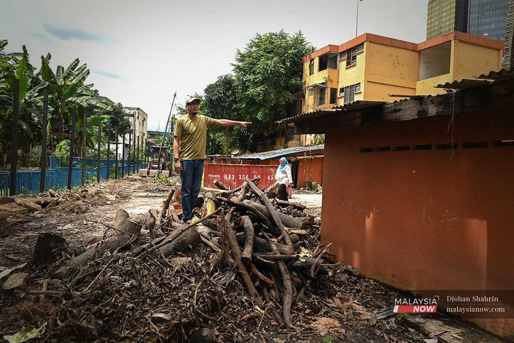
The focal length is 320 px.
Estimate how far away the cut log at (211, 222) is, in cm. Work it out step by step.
Opposite edges: (202, 223), (218, 223)
Real span ≈ 25.0 cm
Span in pixels = 218 - 202 = 16 px
Distance from the camera = focal length * real span / span in pixels = 320 * 25.0 / 16 = 500.0 cm
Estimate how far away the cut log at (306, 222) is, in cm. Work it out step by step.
Opposite edges: (297, 219), (314, 219)
Real span ≈ 34.9 cm
Span in pixels = 314 - 297 = 17 px
Distance from the camera = focal length * real span / span in pixels = 320 * 34.9 / 17 = 656.9 cm
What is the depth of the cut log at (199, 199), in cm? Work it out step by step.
Opposite edges: (202, 191), (198, 207)
Real span ≈ 35.3 cm
Span in pixels = sqrt((202 - 198)^2 + (207 - 191)^2) = 16 px
Distance from the camera = focal length * real span / span in pixels = 320 * 35.3 / 16 = 706.0 cm
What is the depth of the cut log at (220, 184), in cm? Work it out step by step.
Opposite edges: (214, 179), (227, 190)
Real span ≈ 41.0 cm
Span in pixels = sqrt((227 - 214)^2 + (190 - 179)^2) = 17 px
Distance from the camera = focal length * real span / span in pixels = 320 * 41.0 / 17 = 771.8 cm
